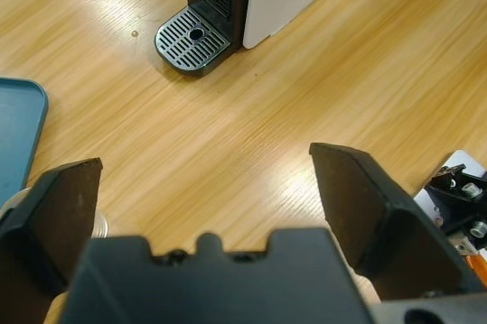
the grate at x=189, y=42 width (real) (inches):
2.9
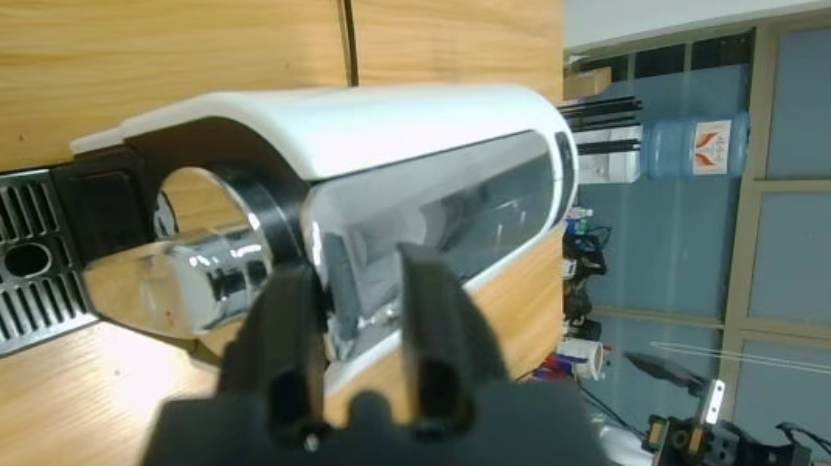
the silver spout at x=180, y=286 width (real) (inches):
1.1
